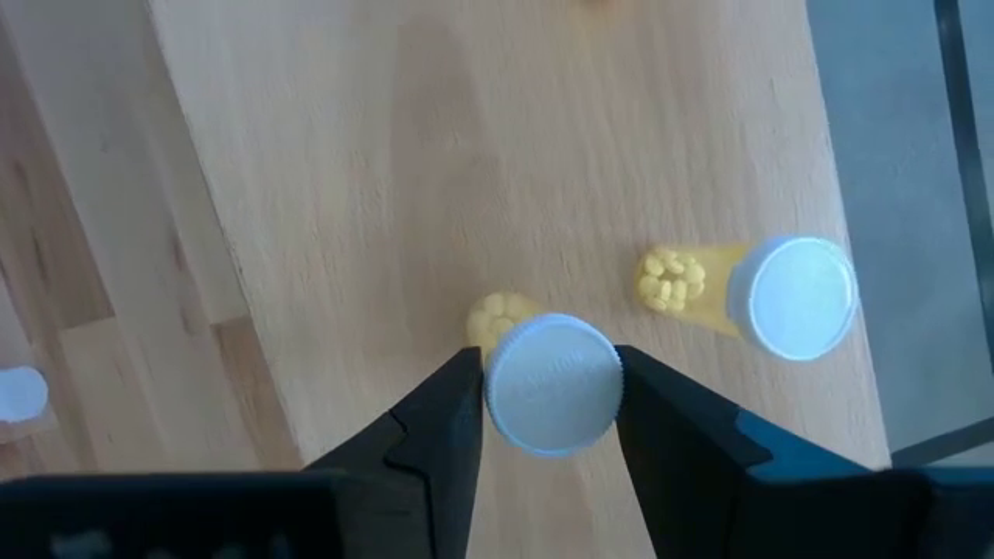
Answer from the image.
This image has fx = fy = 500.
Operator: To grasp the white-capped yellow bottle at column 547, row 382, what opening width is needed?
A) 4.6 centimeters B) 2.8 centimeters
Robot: B
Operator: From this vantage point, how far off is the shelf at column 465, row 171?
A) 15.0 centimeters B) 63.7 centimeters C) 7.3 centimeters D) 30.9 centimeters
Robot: A
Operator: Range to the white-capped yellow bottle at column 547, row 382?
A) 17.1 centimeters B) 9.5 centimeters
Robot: B
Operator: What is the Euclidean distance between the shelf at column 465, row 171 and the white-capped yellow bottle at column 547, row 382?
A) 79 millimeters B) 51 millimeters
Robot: A
